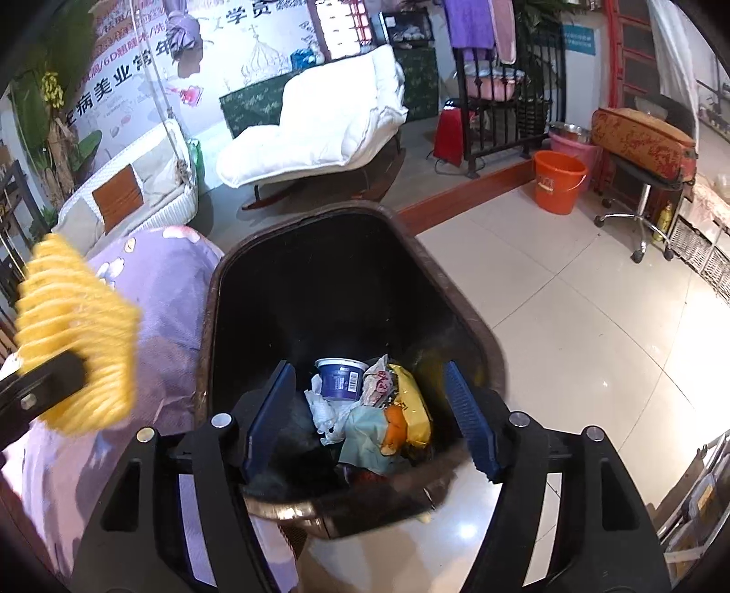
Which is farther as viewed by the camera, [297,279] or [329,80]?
[329,80]

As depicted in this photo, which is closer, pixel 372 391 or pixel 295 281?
pixel 295 281

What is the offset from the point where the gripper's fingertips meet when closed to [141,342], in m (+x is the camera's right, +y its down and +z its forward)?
(-0.187, 0.002, 0.040)

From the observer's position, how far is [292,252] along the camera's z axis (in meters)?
0.33

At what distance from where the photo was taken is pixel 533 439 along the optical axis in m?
0.06

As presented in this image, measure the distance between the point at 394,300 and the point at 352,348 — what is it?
5.53 inches

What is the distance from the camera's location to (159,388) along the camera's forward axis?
0.491ft

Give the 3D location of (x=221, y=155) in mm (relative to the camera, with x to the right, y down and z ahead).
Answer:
(-684, -645, 1051)

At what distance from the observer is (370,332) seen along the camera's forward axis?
43.6 centimetres

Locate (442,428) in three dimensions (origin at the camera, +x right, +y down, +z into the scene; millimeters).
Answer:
(85, 157, 297)

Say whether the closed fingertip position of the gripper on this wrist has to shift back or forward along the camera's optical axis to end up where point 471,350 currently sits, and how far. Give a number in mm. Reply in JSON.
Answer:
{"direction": "forward", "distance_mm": 47}

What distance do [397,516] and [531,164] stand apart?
70.59 inches

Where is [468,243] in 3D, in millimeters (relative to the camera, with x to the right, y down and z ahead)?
(421, -223, 1138)

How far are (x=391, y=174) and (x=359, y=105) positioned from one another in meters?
0.48

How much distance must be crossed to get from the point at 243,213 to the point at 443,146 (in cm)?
121.3

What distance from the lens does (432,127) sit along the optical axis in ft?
6.48

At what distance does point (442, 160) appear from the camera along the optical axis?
1460 mm

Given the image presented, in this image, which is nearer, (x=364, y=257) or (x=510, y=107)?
(x=364, y=257)

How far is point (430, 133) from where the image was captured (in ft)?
6.12

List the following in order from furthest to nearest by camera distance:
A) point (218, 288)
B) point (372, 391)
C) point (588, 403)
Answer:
point (588, 403), point (372, 391), point (218, 288)

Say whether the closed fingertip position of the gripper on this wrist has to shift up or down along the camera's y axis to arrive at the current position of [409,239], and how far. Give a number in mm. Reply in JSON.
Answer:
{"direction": "up", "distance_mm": 88}

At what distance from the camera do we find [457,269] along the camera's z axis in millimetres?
1050

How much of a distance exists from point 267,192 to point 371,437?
1.35 metres

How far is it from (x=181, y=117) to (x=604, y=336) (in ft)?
10.04

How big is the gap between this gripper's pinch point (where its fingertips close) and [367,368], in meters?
0.34

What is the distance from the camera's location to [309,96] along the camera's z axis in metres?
1.41

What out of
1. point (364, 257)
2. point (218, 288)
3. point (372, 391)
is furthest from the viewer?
point (372, 391)
